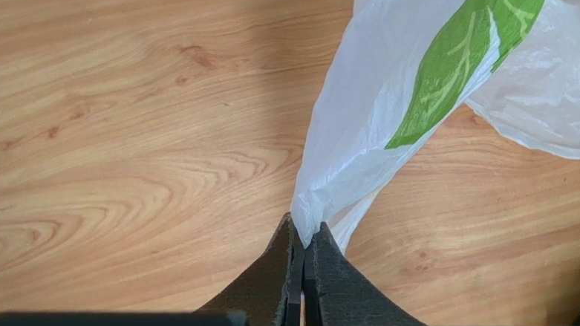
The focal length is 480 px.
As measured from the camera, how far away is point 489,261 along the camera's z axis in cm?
37.5

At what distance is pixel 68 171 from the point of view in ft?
1.138

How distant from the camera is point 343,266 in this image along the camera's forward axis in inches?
4.10

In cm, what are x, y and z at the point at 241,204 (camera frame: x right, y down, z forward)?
(-3.5, 3.1, 35.7)

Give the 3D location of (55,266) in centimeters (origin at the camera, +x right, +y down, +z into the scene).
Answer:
(-17.4, 7.7, 36.1)

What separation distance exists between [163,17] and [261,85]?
80 millimetres

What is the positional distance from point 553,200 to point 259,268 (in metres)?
0.338

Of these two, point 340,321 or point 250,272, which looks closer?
point 340,321

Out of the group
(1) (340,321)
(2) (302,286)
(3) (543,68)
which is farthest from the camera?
(3) (543,68)

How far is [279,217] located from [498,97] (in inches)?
7.00

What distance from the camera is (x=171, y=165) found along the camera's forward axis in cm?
34.9

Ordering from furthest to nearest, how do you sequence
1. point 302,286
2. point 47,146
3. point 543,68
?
point 47,146 → point 543,68 → point 302,286

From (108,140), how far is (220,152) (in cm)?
7.9

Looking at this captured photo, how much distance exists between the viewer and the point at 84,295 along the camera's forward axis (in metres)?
0.367

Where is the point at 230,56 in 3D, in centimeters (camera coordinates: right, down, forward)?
(-4.1, -7.3, 33.4)

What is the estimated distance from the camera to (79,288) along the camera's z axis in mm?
365

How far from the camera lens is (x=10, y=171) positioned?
0.345m

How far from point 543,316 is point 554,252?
5.7 cm

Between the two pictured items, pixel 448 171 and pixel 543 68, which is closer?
pixel 543 68

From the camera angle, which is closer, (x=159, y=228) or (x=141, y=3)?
(x=141, y=3)

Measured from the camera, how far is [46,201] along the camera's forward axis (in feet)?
1.150

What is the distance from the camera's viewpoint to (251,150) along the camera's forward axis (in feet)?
1.144

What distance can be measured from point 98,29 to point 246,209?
16.0 cm
